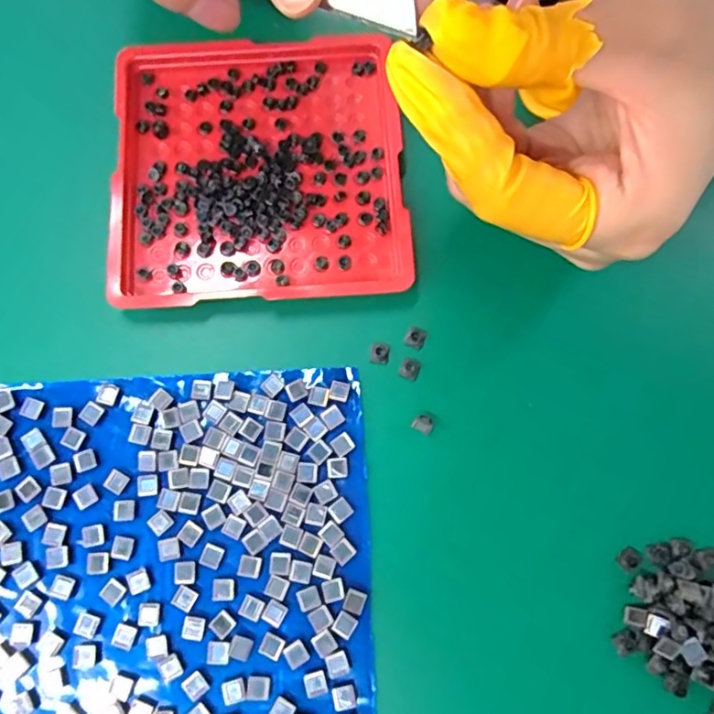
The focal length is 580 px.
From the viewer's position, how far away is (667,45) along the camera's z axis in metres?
0.141

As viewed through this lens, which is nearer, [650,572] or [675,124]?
[675,124]

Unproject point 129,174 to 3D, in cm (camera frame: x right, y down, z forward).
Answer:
(-7.9, -6.4, 20.2)

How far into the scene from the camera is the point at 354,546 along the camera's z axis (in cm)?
17.5

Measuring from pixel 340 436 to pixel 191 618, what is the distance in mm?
69

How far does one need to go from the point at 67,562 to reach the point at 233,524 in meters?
0.051

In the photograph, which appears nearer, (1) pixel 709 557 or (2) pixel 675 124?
(2) pixel 675 124

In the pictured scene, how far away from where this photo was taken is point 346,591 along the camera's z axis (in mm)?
170

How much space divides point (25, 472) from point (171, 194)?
0.340ft

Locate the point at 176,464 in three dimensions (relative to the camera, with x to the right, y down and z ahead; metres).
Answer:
(-0.057, 0.034, 0.181)

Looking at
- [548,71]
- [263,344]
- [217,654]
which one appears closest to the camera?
[548,71]

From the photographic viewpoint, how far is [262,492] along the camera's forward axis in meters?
0.179

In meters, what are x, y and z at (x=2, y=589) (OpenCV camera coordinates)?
(-0.107, 0.070, 0.173)

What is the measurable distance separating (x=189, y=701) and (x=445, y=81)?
17.9 cm

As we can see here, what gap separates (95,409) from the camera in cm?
18.4

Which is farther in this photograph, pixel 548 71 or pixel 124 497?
pixel 124 497

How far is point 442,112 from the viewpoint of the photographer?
0.456 feet

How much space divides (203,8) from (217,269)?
3.08 inches

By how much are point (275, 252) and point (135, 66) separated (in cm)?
8.9

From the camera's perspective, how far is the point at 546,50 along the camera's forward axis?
0.138 m

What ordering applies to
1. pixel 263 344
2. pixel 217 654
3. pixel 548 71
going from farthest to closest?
1. pixel 263 344
2. pixel 217 654
3. pixel 548 71

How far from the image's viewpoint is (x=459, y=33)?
132mm

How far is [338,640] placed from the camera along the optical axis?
0.168 m
